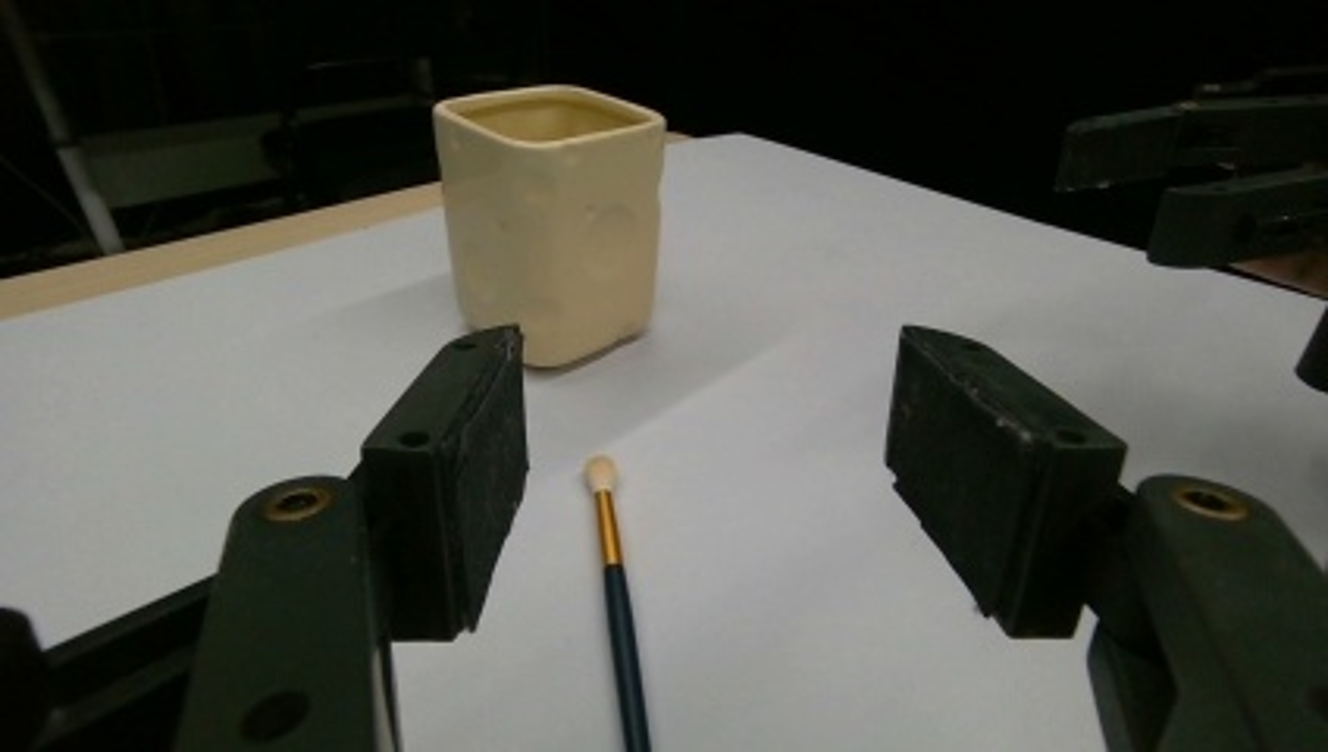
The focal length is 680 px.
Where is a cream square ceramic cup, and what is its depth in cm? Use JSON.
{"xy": [549, 148], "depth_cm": 25.8}
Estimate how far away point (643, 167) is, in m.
0.293
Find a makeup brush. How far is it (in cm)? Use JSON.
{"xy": [602, 474], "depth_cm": 25.9}
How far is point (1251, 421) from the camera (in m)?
0.325
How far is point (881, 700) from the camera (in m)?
0.199
